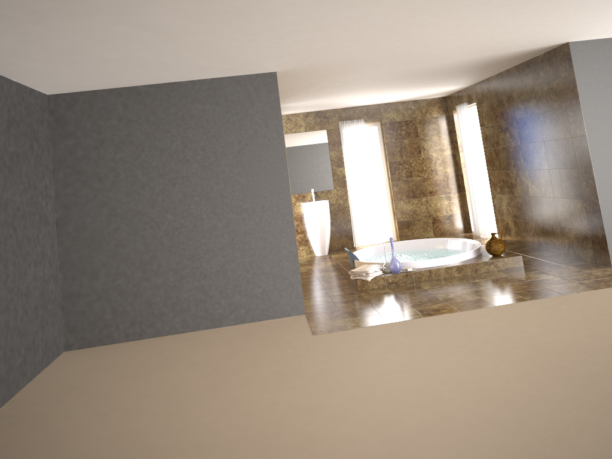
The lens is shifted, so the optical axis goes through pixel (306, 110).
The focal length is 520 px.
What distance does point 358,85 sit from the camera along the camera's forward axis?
706cm

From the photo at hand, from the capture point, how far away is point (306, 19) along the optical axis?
3.79 metres

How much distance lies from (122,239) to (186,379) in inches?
69.3

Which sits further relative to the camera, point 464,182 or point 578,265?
point 464,182

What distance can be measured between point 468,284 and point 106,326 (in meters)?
3.73

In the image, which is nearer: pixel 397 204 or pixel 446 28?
pixel 446 28

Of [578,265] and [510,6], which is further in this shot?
[578,265]

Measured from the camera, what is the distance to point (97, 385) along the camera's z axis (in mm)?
3926

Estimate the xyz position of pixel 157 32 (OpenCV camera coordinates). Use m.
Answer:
(-1.05, -0.55, 3.66)

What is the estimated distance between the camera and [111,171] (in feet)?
17.0

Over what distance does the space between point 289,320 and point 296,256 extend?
0.61 m

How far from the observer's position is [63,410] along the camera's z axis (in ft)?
11.6

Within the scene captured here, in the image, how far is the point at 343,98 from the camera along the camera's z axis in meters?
8.17

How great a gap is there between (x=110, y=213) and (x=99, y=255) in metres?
0.42

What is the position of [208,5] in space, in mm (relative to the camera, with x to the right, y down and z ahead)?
(-610, -660, 3245)

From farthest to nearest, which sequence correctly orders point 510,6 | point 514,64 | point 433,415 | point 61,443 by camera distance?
point 514,64, point 510,6, point 61,443, point 433,415

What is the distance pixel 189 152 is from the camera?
208 inches

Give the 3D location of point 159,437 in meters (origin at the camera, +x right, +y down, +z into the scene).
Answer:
(-0.84, 1.87, 2.96)

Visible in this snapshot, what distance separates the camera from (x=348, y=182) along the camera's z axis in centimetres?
920

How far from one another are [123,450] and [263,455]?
0.84 metres

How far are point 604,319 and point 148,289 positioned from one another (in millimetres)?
4003

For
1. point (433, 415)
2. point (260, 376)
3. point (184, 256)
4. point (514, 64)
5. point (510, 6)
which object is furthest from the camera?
point (514, 64)

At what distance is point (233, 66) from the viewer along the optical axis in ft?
16.4
